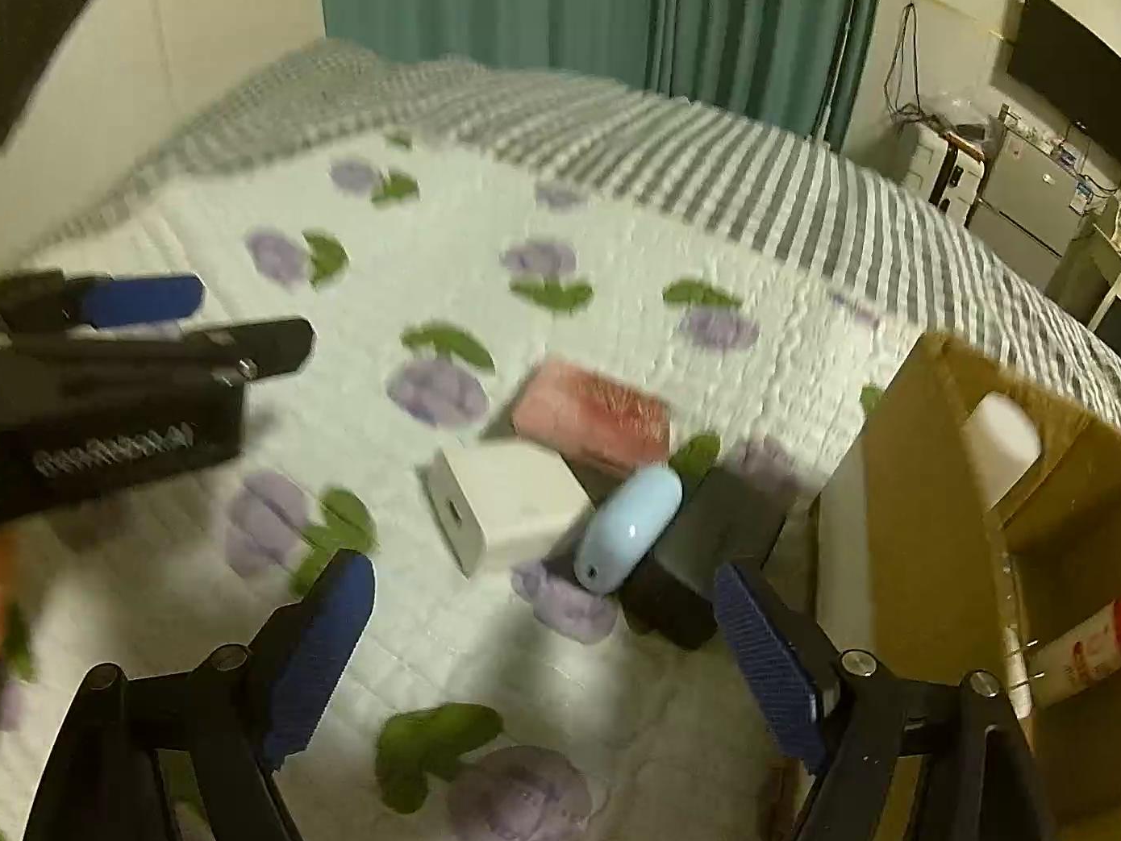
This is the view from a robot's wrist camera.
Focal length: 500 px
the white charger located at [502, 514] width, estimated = 5.7 cm
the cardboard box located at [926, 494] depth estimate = 10.7 cm
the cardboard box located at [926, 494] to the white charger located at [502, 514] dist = 14.0 cm
